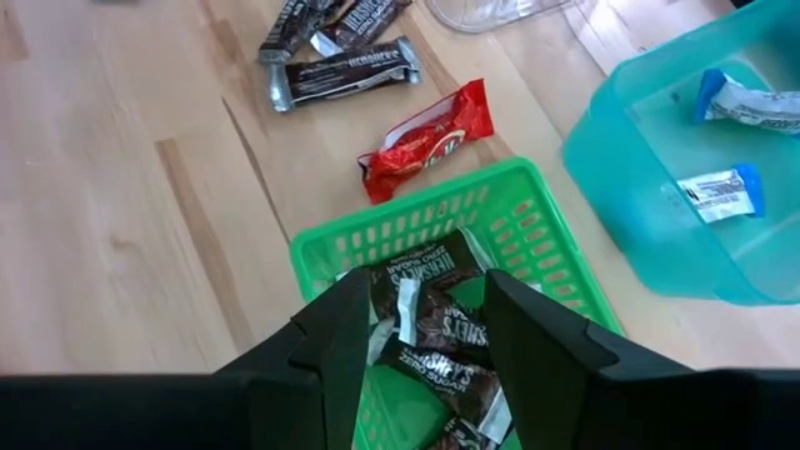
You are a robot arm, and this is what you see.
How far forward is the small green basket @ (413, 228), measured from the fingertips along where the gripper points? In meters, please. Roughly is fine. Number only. 0.08
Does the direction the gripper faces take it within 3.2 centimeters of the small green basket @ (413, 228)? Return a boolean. True
